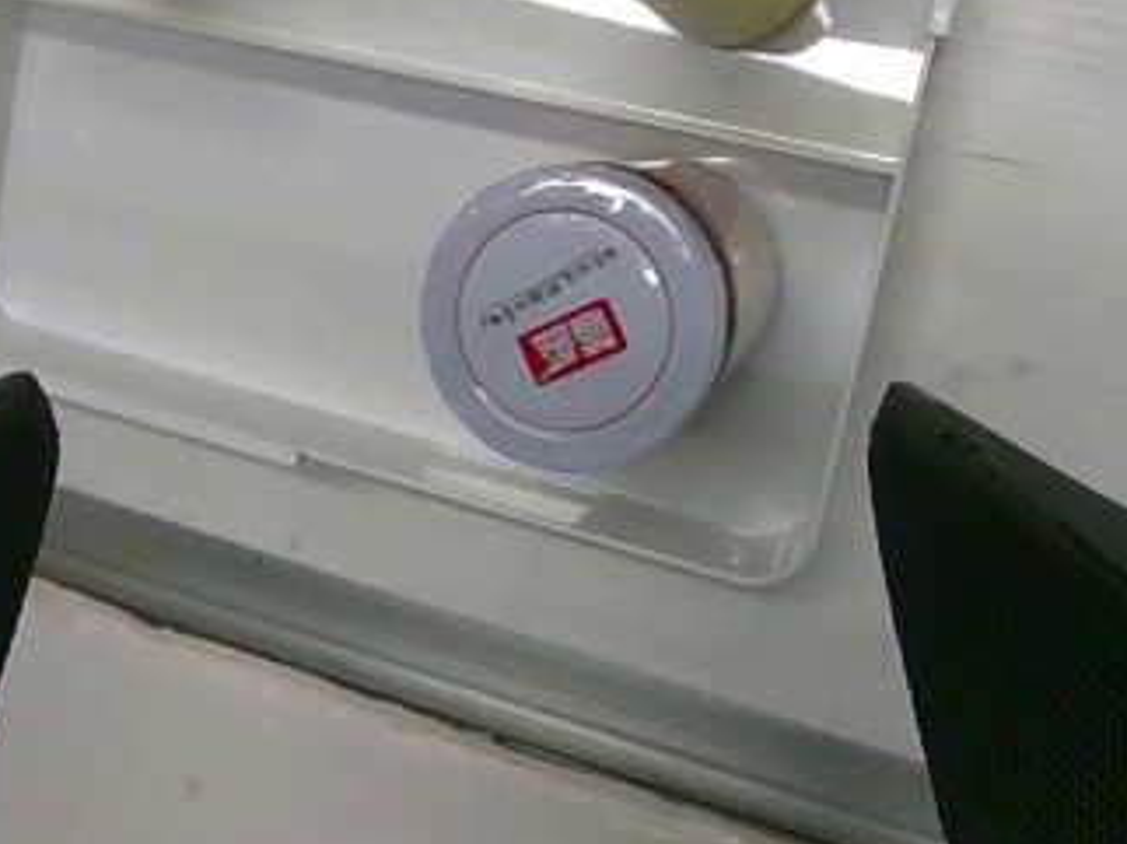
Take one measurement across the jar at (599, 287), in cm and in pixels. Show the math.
Physical size ≈ 5.9 cm
Endpoints: (594, 165), (607, 465)
Apparent size = √((607 − 594)² + (465 − 165)²) = 300 px
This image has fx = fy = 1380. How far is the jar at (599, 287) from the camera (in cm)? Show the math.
Distance from the camera = focal length × physical size / apparent size = 1380 × 5.9 / 300 = 27.1 cm
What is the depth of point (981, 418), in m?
0.343
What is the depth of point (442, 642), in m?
0.399
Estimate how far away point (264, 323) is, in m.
0.397
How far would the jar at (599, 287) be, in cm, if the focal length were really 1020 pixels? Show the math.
Distance from the camera = focal length × physical size / apparent size = 1020 × 5.9 / 300 = 20.1 cm
